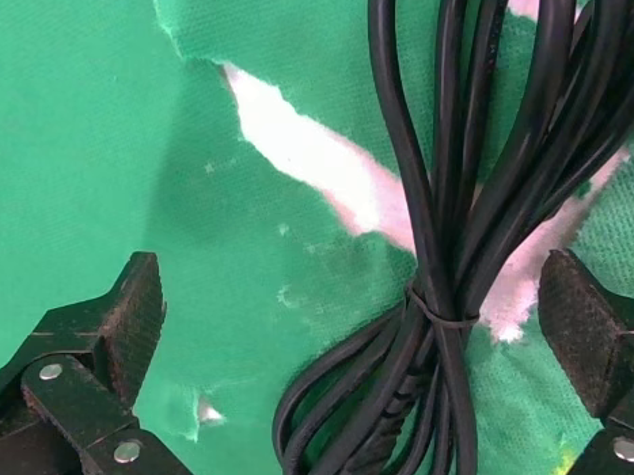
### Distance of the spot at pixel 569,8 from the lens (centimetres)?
11 cm

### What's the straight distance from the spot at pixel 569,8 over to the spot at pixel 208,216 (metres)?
0.11 m

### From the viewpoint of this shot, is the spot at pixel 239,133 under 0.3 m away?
yes

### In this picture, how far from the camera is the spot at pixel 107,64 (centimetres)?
17 cm

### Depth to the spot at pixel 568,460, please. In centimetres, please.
18 cm

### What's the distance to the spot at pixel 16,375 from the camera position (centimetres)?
11 cm

